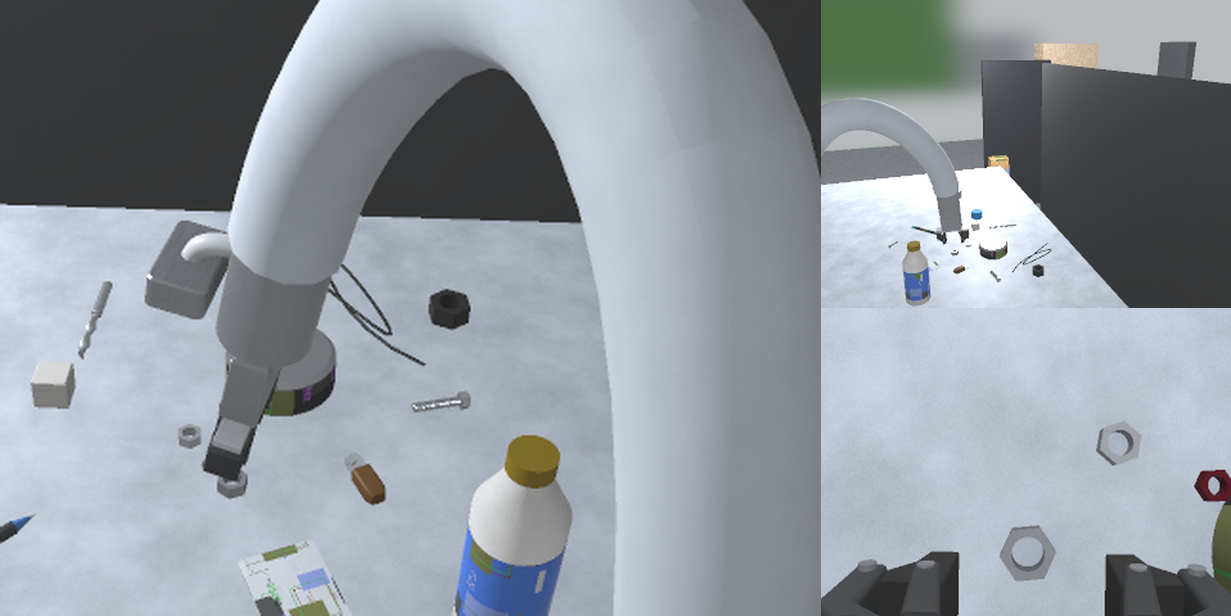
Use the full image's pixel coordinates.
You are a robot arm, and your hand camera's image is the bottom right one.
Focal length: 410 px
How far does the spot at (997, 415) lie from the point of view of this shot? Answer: Around 17.7 cm.
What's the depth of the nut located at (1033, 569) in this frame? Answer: The depth is 16.6 cm.
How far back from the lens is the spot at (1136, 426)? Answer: Estimated at 17.8 cm.
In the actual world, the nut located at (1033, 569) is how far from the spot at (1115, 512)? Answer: 4.2 cm
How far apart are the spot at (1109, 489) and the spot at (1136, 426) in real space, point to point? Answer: ~3.0 cm
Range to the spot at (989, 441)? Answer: Around 17.6 cm.
